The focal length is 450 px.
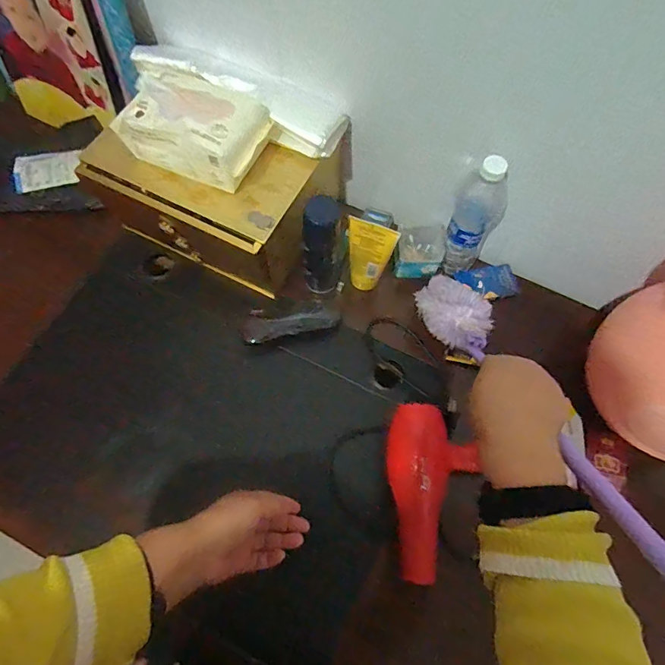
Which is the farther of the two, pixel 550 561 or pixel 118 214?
pixel 118 214

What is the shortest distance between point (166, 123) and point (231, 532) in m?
0.49

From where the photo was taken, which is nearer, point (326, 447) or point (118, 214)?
point (326, 447)

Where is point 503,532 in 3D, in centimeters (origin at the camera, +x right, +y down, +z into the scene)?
(12.7, 14.8, 33.1)

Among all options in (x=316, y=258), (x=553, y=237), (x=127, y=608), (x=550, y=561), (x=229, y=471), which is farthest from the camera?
(x=553, y=237)

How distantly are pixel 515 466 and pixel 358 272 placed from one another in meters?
0.42

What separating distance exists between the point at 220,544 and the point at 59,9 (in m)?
0.77

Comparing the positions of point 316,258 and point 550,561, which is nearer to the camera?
point 550,561

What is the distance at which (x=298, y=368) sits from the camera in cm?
69.3

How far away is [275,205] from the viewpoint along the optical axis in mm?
605

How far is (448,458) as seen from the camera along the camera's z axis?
592 mm

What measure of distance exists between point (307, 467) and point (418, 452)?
0.569ft

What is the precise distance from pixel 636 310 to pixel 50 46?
0.98 m

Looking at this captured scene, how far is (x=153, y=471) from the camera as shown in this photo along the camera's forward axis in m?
0.65

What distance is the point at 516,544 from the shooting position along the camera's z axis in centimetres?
31.7

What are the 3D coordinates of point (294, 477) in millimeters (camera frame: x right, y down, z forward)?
(-56, 213, 655)

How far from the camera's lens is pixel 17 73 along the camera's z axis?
0.83 metres

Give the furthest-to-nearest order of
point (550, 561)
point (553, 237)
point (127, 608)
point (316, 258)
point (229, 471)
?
point (553, 237), point (316, 258), point (229, 471), point (127, 608), point (550, 561)

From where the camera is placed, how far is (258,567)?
0.48 metres

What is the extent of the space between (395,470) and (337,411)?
146mm

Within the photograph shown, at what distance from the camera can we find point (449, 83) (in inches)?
33.98

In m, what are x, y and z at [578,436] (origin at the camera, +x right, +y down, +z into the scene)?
(0.347, 0.146, 0.632)

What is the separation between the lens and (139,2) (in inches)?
25.47
